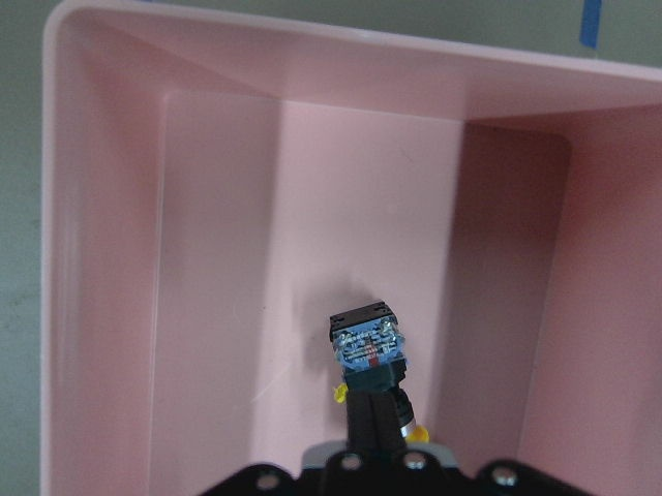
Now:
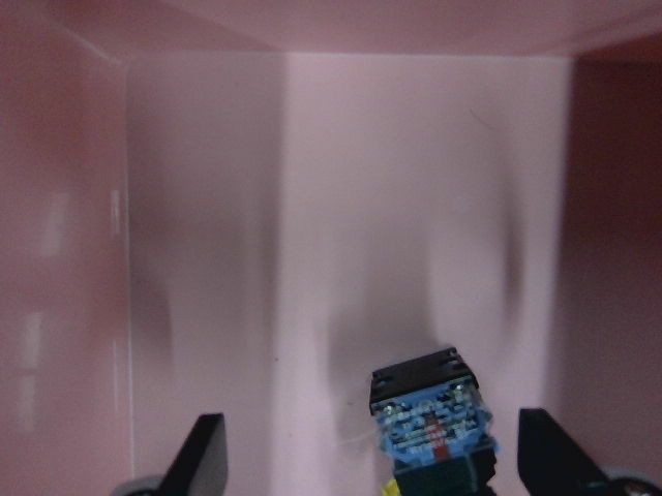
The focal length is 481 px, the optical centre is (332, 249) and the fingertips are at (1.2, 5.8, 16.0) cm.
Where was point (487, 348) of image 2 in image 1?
[403, 302]
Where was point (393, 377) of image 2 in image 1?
[344, 318]
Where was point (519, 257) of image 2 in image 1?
[426, 245]
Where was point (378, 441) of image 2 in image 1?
[335, 356]
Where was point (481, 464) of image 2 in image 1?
[397, 369]
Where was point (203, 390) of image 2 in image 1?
[209, 325]
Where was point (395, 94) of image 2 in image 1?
[353, 135]
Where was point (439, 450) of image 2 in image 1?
[372, 360]
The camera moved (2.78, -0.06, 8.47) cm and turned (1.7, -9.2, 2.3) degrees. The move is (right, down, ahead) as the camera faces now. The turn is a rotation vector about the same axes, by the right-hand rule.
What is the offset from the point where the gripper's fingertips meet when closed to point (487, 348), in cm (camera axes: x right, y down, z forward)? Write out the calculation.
Same point in image 1: (403, 302)
Lens distortion: small
With the camera's turn undone = (403, 302) rotated by (-1.7, 9.2, -2.3) degrees = (487, 314)
Parallax in y = 314 - 348 = -34 px
Pixels from centre = 314 - 249 = 65 px
Depth = (focal length · move down - pixels from centre · move ahead) / parallax = (481 · (-0.06) - 65 · 8.47) / (-34) = (-28.86 - 550.55) / (-34) = -579.41 / (-34) = 17.0 cm
Right of the camera = (x - centre x) · depth / focal length = (487 - 332) · 17.0 / 481 = 5.5 cm
Down from the camera = (y - centre y) · depth / focal length = (348 - 249) · 17.0 / 481 = 3.5 cm
From the fingertips = (right, down, depth) - fingertips = (5.5, 3.5, 17.0) - (1.2, 5.8, 16.0) = (4.3, -2.3, 1.0) cm
Would closing now pinch that exact spot? no
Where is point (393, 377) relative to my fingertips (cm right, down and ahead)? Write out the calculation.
Same point in image 1: (344, 318)
Lens distortion: small
With the camera's turn undone = (344, 318) rotated by (-1.7, 9.2, -2.3) degrees = (426, 332)
Parallax in y = 332 - 377 = -45 px
Pixels from centre = 332 - 249 = 83 px
Depth = (focal length · move down - pixels from centre · move ahead) / parallax = (481 · (-0.06) - 83 · 8.47) / (-45) = (-28.86 - 703.01) / (-45) = -731.87 / (-45) = 16.3 cm
Right of the camera = (x - centre x) · depth / focal length = (393 - 332) · 16.3 / 481 = 2.1 cm
Down from the camera = (y - centre y) · depth / focal length = (377 - 249) · 16.3 / 481 = 4.3 cm
From the fingertips = (right, down, depth) - fingertips = (2.1, 4.3, 16.3) - (1.2, 5.8, 16.0) = (0.9, -1.5, 0.3) cm
Would closing now pinch that exact spot? maybe
